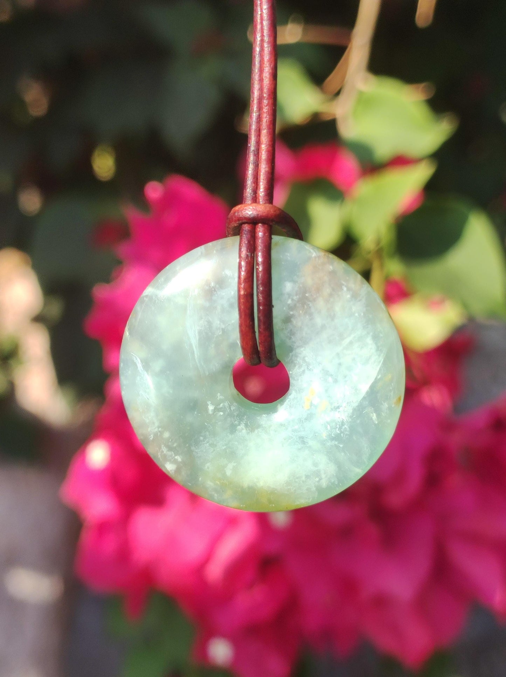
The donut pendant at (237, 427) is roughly 2.9 centimeters across.
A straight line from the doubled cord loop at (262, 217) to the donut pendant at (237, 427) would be 2.2 centimeters long.
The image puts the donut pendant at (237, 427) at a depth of 9.4 centimeters.
